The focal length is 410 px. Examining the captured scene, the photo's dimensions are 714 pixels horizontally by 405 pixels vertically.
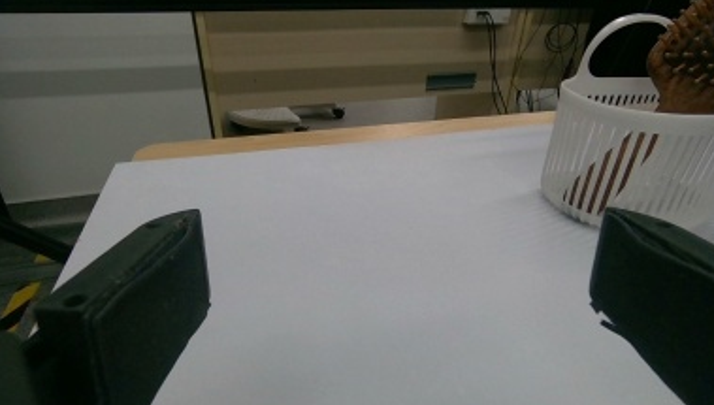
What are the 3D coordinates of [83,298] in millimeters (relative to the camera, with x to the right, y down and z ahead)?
(-39, 14, 58)

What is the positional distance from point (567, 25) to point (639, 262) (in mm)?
1818

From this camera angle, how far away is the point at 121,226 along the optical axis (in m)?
0.298

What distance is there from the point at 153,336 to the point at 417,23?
4.982ft

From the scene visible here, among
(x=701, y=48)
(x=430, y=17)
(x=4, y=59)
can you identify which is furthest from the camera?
(x=430, y=17)

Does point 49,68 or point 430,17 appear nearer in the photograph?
point 49,68

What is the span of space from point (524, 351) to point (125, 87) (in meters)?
1.358

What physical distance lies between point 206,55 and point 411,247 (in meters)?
1.213

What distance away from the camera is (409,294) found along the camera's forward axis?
24.6 cm

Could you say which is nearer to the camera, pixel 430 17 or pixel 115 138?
pixel 115 138

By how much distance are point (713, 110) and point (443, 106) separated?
1403 mm

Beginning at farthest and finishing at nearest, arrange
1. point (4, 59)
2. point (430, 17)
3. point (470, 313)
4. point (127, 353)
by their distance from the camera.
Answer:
point (430, 17) > point (4, 59) > point (470, 313) > point (127, 353)

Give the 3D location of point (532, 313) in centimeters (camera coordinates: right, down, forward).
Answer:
(10.0, 6.4, 23.5)

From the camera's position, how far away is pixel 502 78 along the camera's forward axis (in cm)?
162.0

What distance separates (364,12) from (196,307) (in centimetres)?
142.8

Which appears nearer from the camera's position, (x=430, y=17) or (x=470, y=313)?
(x=470, y=313)

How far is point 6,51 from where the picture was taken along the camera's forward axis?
1.105 metres

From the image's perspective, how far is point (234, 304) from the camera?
0.236 m

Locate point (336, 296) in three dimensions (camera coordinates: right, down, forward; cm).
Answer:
(-1.2, 5.6, 24.3)

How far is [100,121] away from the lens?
1.250m

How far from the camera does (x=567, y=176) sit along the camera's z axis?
31.3 cm

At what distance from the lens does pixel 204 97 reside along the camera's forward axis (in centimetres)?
131.3

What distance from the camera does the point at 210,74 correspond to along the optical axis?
4.271ft
